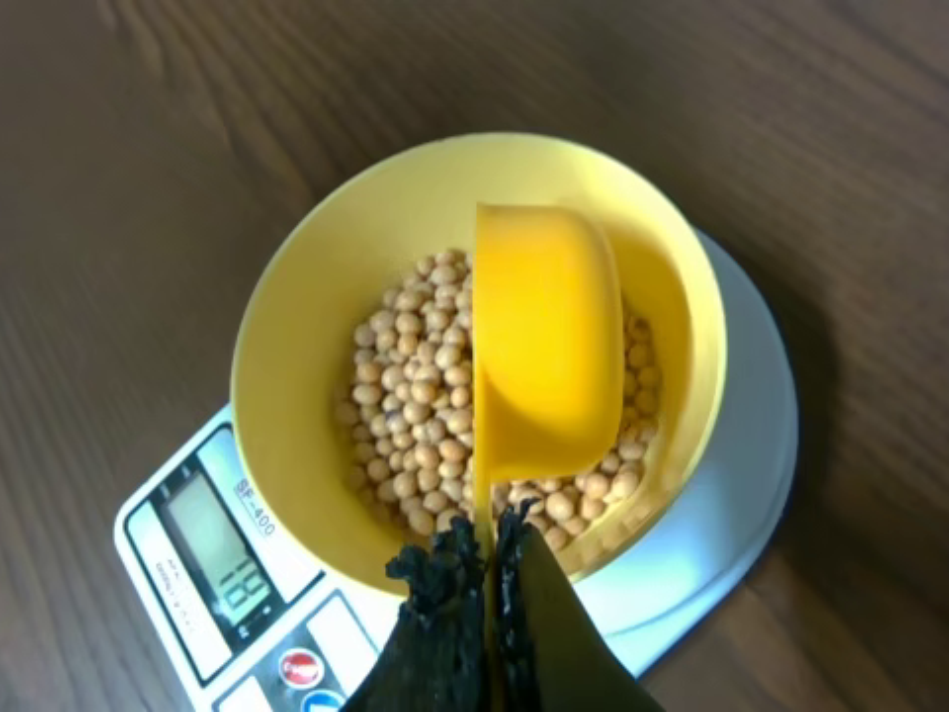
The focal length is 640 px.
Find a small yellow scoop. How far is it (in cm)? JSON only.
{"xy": [548, 366], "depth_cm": 11.8}
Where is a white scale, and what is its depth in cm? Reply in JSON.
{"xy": [271, 631], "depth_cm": 20.1}
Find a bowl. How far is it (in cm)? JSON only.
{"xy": [394, 216], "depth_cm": 18.9}
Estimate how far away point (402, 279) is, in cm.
20.4
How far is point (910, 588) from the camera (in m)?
0.185
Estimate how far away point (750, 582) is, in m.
0.194
